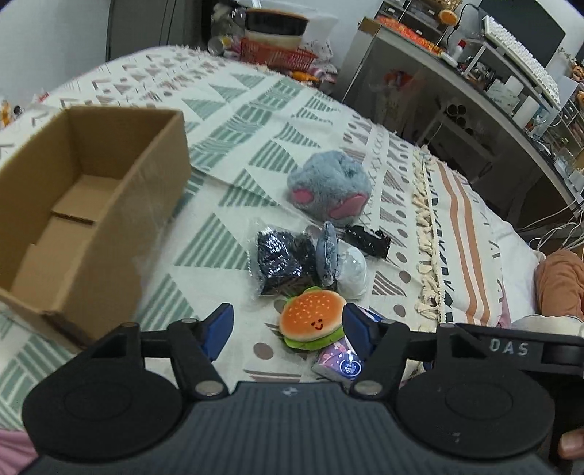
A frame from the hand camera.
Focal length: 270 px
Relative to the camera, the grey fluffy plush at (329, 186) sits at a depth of eleven inches.
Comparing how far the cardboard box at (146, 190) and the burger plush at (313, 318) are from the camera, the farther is the burger plush.
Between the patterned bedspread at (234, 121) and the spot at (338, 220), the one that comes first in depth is the spot at (338, 220).
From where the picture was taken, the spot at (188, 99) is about fifteen inches away.
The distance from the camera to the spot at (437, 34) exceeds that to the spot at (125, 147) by thirteen inches.
